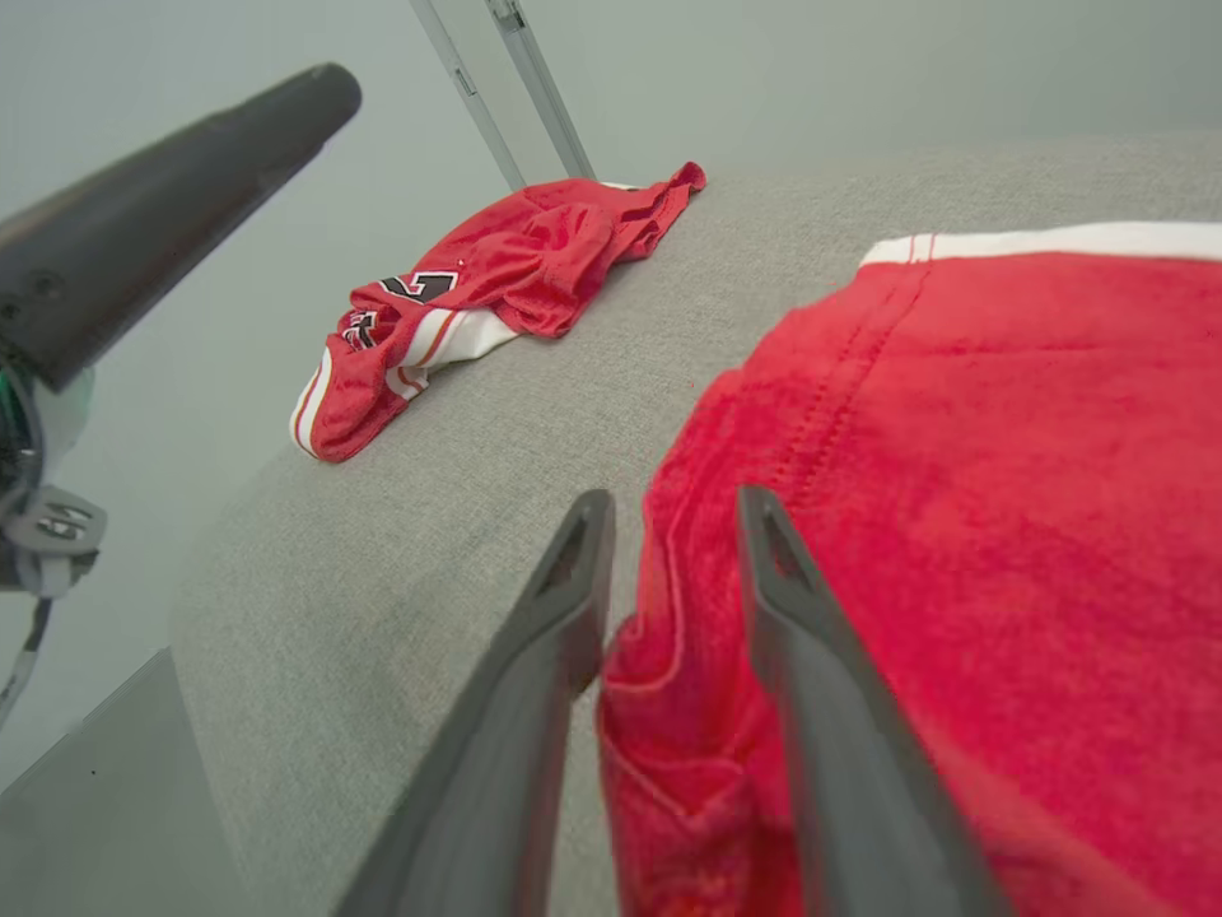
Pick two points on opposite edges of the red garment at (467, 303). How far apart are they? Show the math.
Physical size ≈ 31.4 cm
Edges: (298, 400), (702, 170)
Apparent size = √((702 − 298)² + (400 − 170)²) = 465 px
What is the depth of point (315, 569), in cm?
30.0
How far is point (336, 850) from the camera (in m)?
0.195
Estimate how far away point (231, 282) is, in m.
0.777
